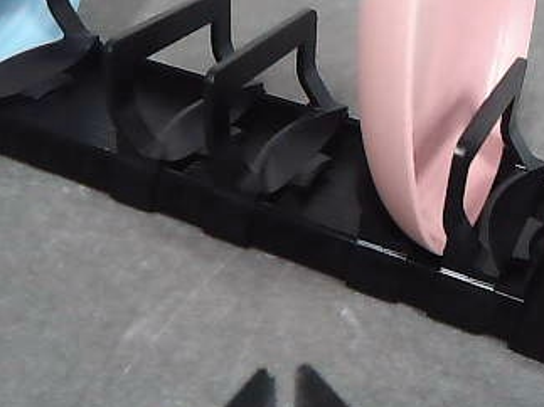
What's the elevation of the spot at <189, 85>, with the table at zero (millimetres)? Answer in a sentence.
Relative to the table, the height of the spot at <189, 85> is 18 mm.

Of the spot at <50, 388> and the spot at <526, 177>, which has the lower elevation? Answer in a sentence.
Of the spot at <50, 388> and the spot at <526, 177>, the spot at <50, 388> is lower.

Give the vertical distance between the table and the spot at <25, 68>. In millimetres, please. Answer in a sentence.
Relative to the table, the height of the spot at <25, 68> is 21 mm.

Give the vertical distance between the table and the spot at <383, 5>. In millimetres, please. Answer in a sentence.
Relative to the table, the height of the spot at <383, 5> is 132 mm.

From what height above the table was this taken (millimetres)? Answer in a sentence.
The lens's height over the table is 209 mm.

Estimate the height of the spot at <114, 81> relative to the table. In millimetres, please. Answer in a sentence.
The spot at <114, 81> is 57 mm above the table.

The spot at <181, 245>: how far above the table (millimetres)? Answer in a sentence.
Measured up from the table, the spot at <181, 245> is at 0 mm.

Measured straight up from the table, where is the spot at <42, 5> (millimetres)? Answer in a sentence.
Measured up from the table, the spot at <42, 5> is at 43 mm.

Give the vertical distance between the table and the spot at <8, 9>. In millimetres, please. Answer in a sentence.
Relative to the table, the height of the spot at <8, 9> is 44 mm.

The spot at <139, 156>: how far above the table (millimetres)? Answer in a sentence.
Measured up from the table, the spot at <139, 156> is at 24 mm.

